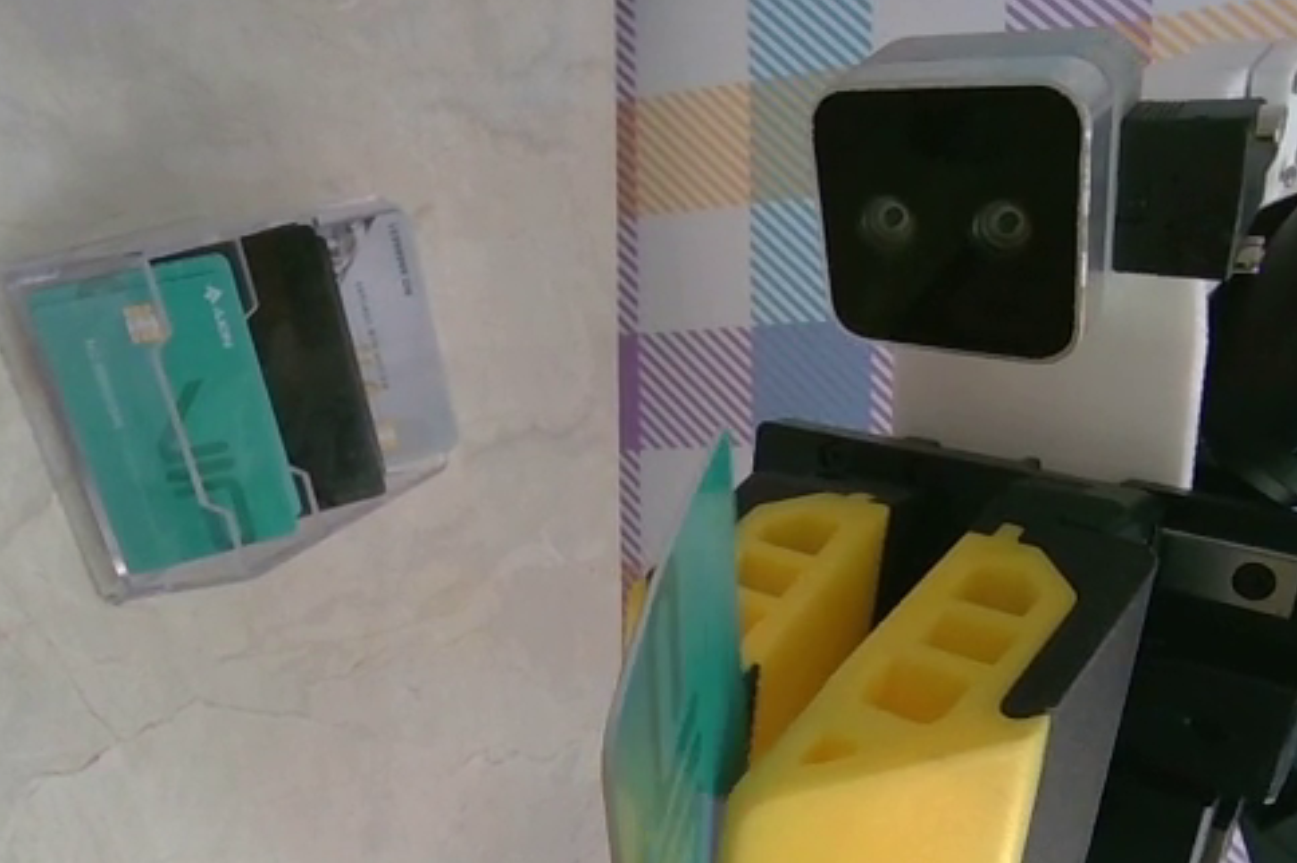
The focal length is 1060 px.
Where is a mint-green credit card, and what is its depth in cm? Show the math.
Location: (103, 325)
Endpoints: (125, 271), (206, 555)
Apparent size = √((206 − 125)² + (555 − 271)²) = 295 px
Actual size ≈ 8.9 cm
Distance = focal length × actual size ÷ apparent size = 1060 × 8.9 ÷ 295 = 32.0 cm
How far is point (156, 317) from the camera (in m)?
0.31
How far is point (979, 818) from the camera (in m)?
0.12
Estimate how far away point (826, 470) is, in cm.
18.4
